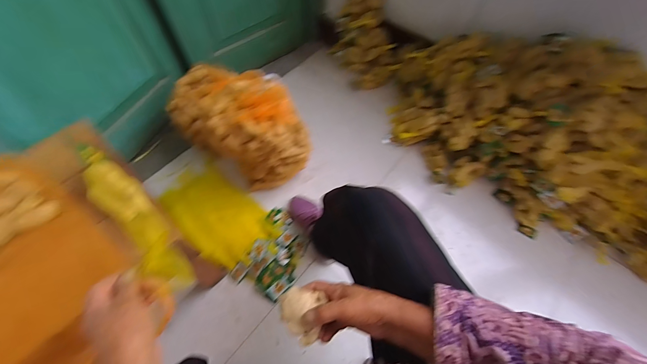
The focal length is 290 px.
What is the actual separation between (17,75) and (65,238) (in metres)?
0.475

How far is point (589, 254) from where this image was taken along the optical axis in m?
0.938

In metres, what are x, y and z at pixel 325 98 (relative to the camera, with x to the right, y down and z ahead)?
(0.011, -0.377, 1.295)

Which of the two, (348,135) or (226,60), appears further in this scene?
(226,60)

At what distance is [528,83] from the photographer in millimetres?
981

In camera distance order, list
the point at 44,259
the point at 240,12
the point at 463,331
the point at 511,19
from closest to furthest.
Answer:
the point at 463,331, the point at 44,259, the point at 240,12, the point at 511,19

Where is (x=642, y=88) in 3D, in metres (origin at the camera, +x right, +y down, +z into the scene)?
(0.928, -0.273, 0.835)

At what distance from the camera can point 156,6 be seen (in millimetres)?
920

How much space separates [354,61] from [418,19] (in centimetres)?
40.7

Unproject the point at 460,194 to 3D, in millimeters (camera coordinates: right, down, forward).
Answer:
(484, 44, 1013)

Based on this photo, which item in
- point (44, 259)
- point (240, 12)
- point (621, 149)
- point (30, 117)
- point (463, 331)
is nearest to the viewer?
point (463, 331)

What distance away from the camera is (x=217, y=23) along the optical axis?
1089 mm

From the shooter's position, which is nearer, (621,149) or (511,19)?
(621,149)

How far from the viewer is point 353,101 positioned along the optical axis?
125.2cm

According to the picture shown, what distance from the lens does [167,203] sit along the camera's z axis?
877 mm

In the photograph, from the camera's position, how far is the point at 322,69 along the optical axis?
53.06 inches

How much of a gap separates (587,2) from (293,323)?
147.3cm

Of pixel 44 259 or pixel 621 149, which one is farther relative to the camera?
pixel 621 149

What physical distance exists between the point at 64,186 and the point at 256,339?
55.9 centimetres

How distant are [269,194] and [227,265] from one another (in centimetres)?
28.2

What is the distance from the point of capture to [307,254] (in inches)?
34.35

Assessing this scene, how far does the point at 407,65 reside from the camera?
3.906 ft

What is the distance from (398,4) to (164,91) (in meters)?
1.175
